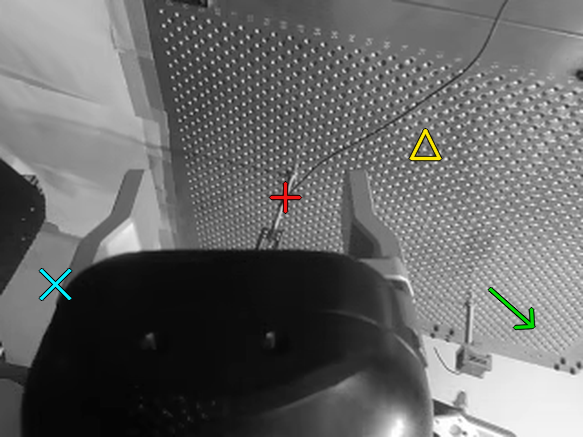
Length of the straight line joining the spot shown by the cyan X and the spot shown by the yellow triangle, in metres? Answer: ~0.999 m
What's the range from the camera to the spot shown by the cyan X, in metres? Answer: Around 1.340 m.
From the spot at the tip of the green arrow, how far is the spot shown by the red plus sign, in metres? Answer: I get 0.526 m.
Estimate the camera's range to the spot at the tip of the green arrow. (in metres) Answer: Approximately 1.001 m.
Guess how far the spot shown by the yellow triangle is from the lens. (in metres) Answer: Its depth is about 0.721 m.
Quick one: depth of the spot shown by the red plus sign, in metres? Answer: The depth is 0.823 m.
